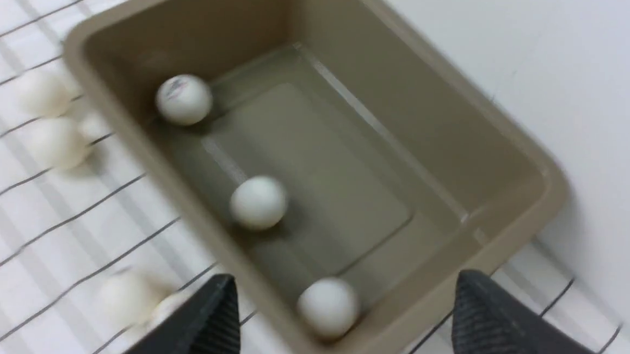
Is the point at (198, 118) nearer the camera than the point at (239, 259), or is it the reverse? That would be the point at (239, 259).
Compute the norm of the vector from the point at (14, 290) to the point at (239, 259). About 17.8 cm apart.
Estimate the distance from the camera to the point at (268, 198). 36.4 cm from the camera.
